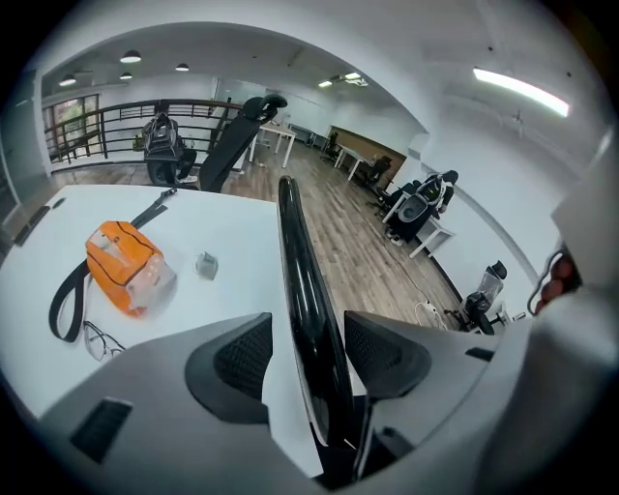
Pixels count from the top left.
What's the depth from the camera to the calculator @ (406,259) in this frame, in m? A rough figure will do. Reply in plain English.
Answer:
I'd need a view that shows the calculator, and this one doesn't.
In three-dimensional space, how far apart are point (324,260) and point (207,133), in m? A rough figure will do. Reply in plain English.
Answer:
Around 2.8 m.
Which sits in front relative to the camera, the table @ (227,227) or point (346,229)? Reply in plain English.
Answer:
the table @ (227,227)
